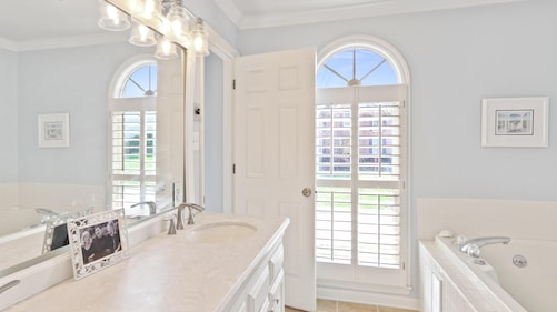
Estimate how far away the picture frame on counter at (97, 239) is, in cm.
104.3
